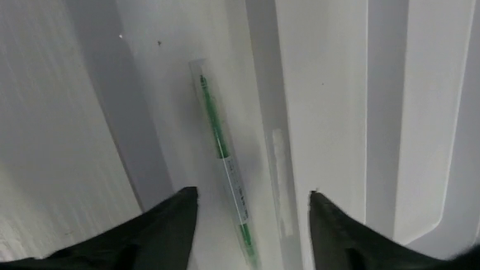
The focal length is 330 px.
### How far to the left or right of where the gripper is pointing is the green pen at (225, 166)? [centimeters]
My estimate is 1.7 cm to the left.

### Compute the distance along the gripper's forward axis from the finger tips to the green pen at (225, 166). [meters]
0.036 m from the fingertips.

